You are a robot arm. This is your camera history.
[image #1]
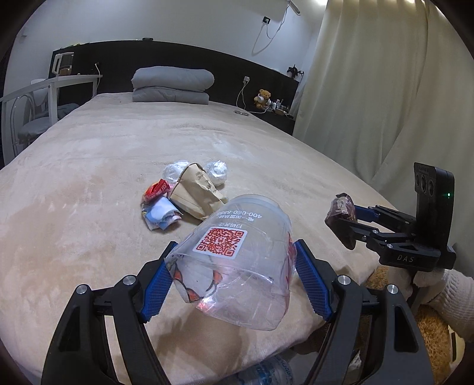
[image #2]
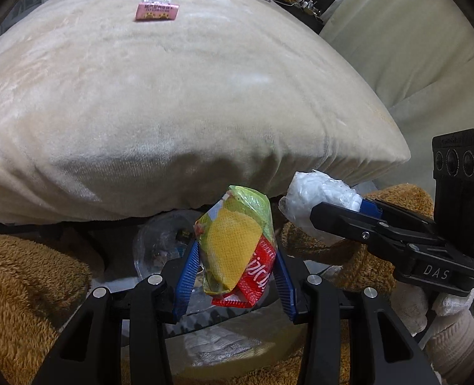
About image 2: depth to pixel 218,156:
183 millimetres
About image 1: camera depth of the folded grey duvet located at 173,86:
1185 millimetres
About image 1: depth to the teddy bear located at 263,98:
1938 millimetres
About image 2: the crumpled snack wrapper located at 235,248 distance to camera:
98 millimetres
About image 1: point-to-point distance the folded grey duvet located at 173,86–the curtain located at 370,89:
1671 millimetres
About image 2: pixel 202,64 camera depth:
191 millimetres
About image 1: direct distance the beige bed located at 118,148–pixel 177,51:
1661 millimetres
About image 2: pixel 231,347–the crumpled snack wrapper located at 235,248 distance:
315 millimetres
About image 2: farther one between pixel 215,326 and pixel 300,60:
Pixel 215,326
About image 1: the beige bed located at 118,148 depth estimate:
372 millimetres
